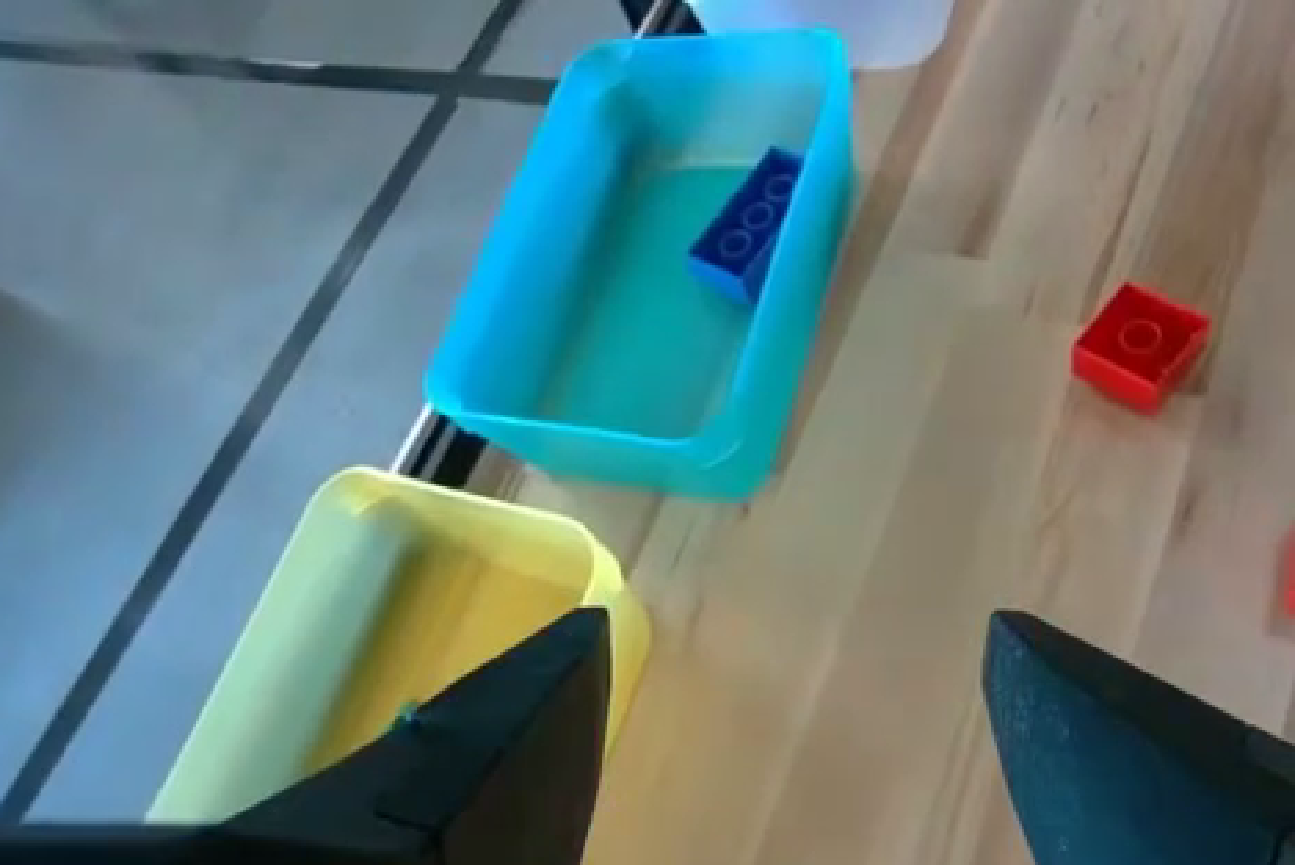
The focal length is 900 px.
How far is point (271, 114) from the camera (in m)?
2.253
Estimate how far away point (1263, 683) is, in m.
0.264
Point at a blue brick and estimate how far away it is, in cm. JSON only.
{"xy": [735, 247], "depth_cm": 36.7}
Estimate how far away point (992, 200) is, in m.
0.367
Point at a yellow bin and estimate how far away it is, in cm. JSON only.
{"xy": [429, 573], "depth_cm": 37.0}
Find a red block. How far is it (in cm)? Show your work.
Position in the image: (1141, 344)
Endpoints: (1108, 393), (1169, 301)
Size in pixels = √((1169 − 1108)² + (393 − 301)²) = 110 px
Real size ≈ 3.6 cm
Distance = focal length × real size ÷ size in pixels = 900 × 3.6 ÷ 110 = 29.5 cm
